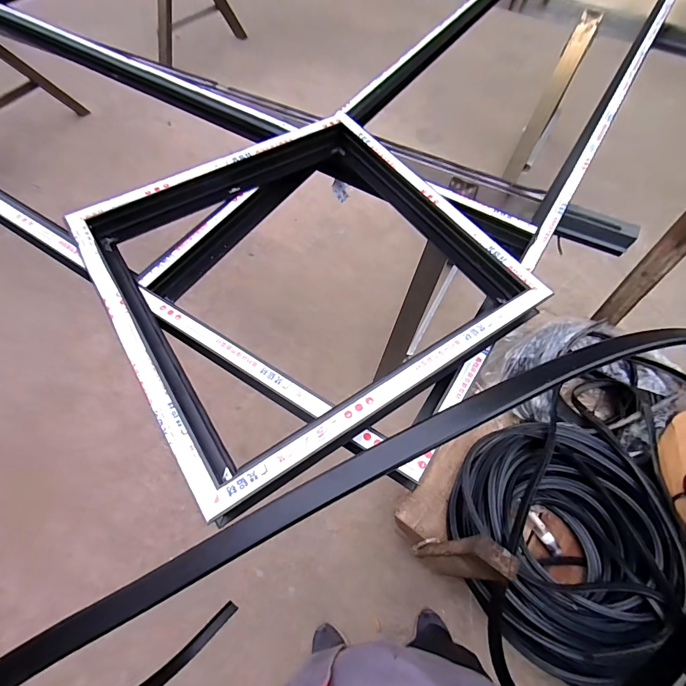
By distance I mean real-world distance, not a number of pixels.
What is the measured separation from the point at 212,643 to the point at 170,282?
101.4 cm

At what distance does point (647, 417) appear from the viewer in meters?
1.142

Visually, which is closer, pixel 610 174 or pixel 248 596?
pixel 248 596

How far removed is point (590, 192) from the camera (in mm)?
2115

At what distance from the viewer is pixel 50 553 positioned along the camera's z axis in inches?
48.39

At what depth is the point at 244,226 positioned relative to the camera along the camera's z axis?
950mm

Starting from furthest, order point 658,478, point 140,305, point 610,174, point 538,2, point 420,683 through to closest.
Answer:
1. point 610,174
2. point 538,2
3. point 658,478
4. point 140,305
5. point 420,683

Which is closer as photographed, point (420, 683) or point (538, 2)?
point (420, 683)

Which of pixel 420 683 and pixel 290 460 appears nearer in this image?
pixel 420 683

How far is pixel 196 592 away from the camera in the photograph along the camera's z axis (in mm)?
1157

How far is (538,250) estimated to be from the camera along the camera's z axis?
2.809ft

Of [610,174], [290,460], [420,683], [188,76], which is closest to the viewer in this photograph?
[420,683]

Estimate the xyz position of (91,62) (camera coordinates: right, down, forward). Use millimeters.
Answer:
(-877, -977, 1375)

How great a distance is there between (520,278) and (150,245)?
783 millimetres

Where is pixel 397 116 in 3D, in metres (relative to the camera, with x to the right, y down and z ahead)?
(0.309, -1.289, 2.242)

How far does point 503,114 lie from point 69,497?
8.111ft

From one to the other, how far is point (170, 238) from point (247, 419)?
0.815 m

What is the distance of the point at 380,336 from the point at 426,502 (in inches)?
28.29

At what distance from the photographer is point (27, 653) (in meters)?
0.356

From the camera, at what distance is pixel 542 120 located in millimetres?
1772

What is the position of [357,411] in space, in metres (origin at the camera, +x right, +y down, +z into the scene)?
(0.022, 0.105, 0.608)

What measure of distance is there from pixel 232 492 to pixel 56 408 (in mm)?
1425

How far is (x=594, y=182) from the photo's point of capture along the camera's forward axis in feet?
6.880
